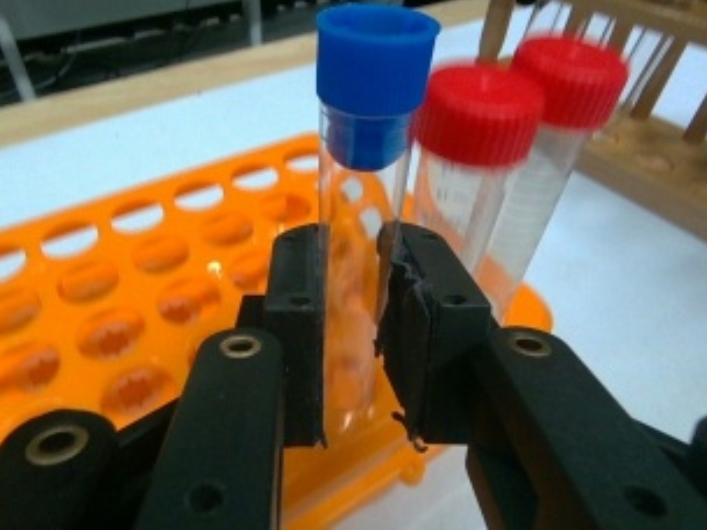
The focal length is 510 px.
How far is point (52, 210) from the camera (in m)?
0.25
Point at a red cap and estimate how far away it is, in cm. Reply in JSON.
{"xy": [480, 112], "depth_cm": 7.9}
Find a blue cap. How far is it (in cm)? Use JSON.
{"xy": [377, 38], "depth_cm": 5.7}
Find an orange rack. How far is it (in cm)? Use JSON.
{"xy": [45, 317], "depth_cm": 13.9}
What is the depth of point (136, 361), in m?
0.13
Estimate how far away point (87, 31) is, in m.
1.90
